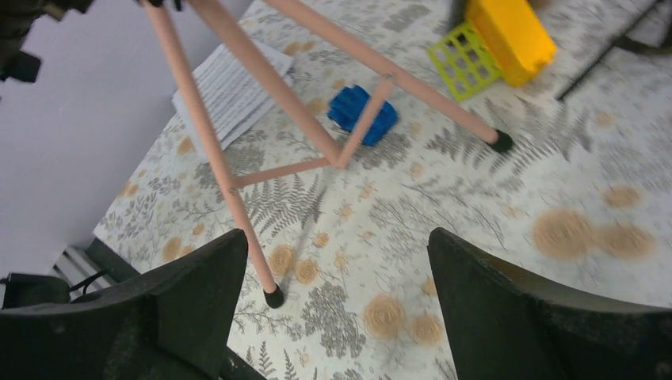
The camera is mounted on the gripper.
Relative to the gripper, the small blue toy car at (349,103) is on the right.
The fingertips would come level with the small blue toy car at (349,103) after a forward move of 28 cm.
